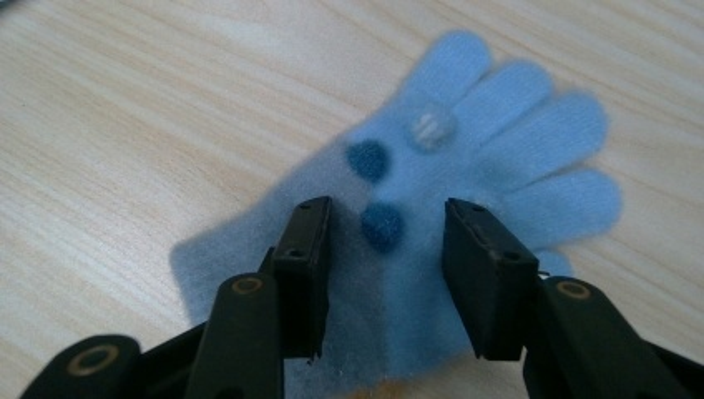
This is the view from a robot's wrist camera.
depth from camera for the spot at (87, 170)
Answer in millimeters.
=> 117
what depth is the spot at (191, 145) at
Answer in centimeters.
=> 11.7
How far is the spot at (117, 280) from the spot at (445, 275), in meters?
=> 0.101
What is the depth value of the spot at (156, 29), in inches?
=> 4.8
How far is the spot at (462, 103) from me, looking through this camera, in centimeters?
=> 11.4
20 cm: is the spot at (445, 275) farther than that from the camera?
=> no
